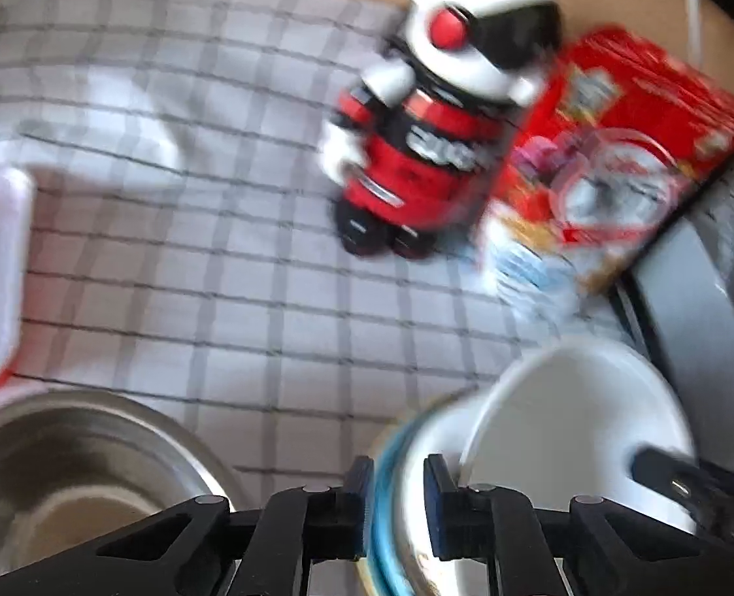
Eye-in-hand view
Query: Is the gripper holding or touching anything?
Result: Its jaws are at the edge of the stacked dishes, but it isn't clear whether they are gripping one.
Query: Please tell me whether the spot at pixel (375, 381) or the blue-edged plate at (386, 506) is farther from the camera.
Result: the spot at pixel (375, 381)
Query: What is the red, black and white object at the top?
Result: A toy figure
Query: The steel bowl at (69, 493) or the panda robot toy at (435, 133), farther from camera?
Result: the panda robot toy
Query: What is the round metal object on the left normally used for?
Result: Holding or mixing food
